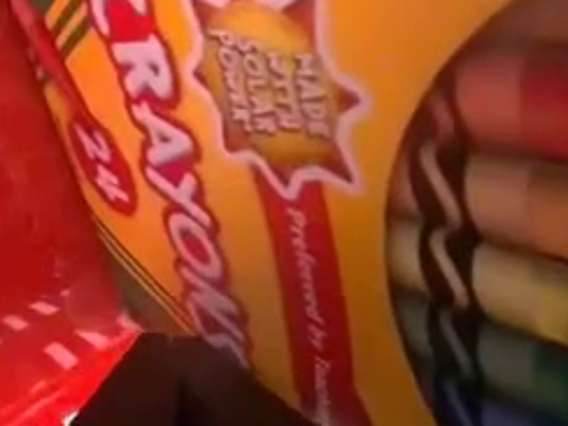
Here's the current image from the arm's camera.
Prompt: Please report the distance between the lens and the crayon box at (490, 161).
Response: About 2.3 in

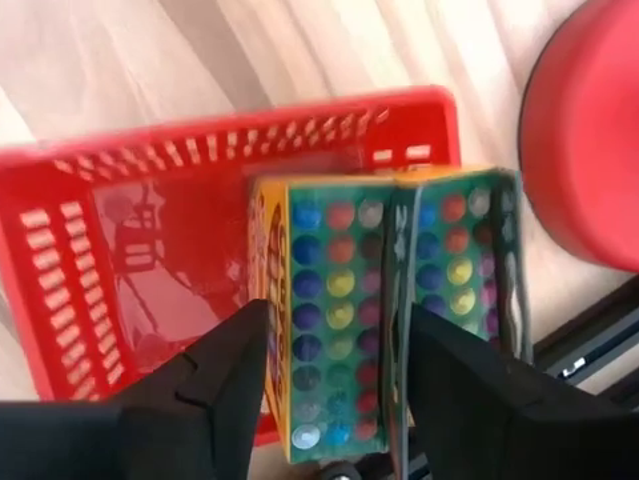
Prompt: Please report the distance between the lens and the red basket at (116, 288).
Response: About 7.1 in

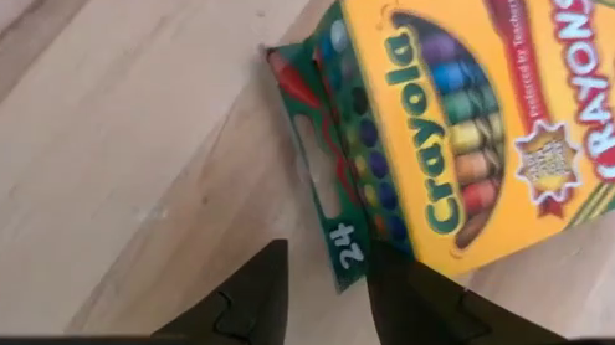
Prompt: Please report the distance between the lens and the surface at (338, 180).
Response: About 4.6 in

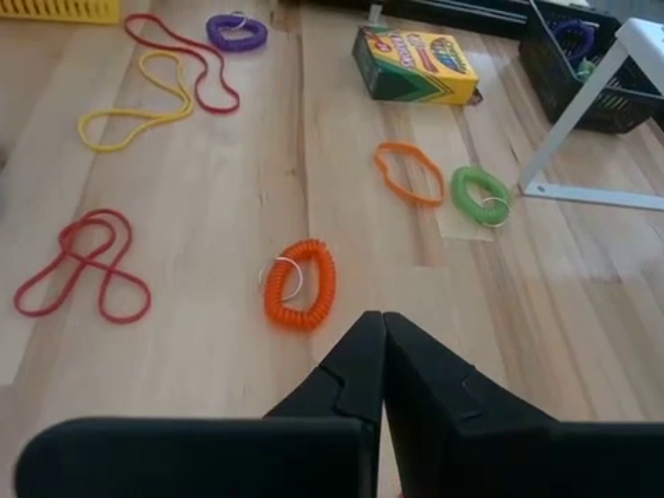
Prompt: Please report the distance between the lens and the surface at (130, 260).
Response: About 10.0 in

